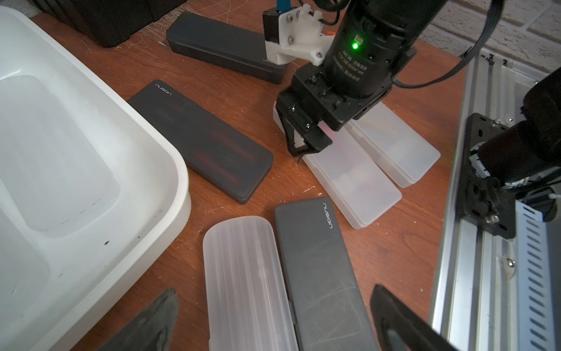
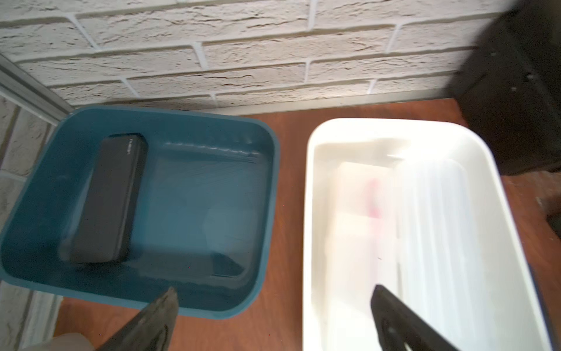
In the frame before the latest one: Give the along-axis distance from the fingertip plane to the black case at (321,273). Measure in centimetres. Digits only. 7.3
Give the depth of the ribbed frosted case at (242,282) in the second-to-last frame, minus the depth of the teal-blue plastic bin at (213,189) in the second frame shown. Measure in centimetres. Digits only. -14.2
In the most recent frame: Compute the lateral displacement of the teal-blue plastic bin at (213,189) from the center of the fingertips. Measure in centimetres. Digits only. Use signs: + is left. 10.8
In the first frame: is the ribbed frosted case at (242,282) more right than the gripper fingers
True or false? False.
